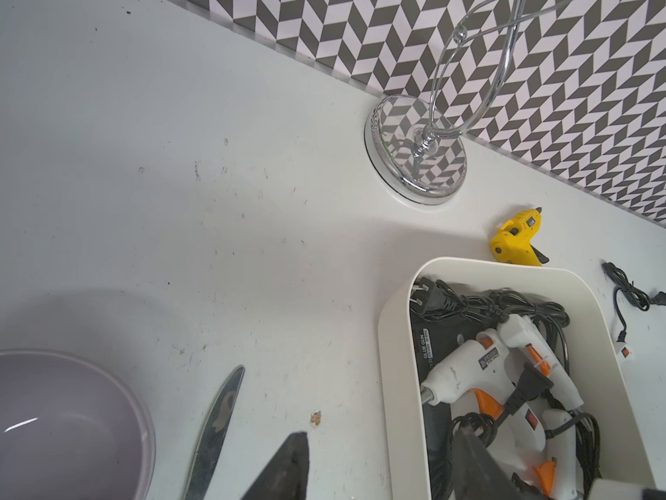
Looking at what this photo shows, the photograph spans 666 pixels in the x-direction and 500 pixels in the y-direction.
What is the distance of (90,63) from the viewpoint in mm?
309

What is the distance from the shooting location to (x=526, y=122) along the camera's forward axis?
1.504 ft

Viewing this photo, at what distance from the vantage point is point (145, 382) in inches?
8.79

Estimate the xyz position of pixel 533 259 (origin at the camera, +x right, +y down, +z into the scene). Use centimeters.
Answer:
(27.4, 1.2, 37.6)

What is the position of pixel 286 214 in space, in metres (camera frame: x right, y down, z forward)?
(-0.046, -0.033, 0.313)

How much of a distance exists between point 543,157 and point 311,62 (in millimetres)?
430

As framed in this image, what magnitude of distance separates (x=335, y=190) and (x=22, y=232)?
0.851 ft

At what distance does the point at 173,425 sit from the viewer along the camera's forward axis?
0.715ft

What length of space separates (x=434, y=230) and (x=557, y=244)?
251 millimetres

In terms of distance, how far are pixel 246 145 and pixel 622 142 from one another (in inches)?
24.11

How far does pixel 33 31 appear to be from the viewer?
0.304 m

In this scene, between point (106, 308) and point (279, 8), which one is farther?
point (279, 8)

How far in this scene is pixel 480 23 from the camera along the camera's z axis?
355 mm

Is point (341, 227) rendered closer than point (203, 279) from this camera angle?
No

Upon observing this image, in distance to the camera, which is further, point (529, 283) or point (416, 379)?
point (529, 283)

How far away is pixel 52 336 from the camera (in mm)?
219

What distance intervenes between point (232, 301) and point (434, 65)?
383 millimetres

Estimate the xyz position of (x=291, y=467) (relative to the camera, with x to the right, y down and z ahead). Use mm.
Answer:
(-11, 54, 76)

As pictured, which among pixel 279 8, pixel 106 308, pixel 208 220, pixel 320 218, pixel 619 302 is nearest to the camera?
pixel 106 308

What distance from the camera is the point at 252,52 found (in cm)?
38.5

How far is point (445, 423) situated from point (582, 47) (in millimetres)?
462

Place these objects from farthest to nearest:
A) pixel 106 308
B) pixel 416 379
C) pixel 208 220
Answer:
pixel 208 220 → pixel 106 308 → pixel 416 379

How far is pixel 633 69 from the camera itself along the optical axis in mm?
375
